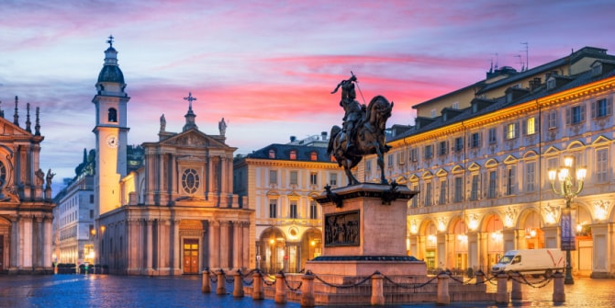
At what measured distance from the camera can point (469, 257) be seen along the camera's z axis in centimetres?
7190

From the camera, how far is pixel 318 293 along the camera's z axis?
28.6 m

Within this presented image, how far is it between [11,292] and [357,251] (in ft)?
59.4

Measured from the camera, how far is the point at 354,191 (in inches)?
1173

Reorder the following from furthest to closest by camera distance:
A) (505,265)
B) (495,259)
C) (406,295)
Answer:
(495,259), (505,265), (406,295)

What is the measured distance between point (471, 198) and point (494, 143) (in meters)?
5.03

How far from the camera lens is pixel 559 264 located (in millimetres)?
57548

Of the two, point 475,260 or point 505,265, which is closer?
point 505,265

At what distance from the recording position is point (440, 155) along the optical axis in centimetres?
7624

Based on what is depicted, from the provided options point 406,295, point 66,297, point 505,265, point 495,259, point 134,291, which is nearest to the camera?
point 406,295

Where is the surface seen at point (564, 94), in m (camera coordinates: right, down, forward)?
(17.18, -3.99, 61.43)

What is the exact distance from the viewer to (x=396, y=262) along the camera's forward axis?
29584 millimetres

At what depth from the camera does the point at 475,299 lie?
3044 cm

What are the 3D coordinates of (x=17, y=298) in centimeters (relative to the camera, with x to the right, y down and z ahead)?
(-1099, 547, 3422)

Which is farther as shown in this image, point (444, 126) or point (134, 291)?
point (444, 126)

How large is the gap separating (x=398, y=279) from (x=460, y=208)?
146 ft

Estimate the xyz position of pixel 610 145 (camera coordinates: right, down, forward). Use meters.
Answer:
(19.06, -0.52, 57.69)

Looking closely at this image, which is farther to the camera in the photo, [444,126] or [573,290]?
[444,126]

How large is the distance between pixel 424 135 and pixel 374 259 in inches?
1955

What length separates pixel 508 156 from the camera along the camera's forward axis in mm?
67145

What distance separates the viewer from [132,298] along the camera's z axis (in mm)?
35137

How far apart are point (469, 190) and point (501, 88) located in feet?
34.5

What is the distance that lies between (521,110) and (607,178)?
1000cm
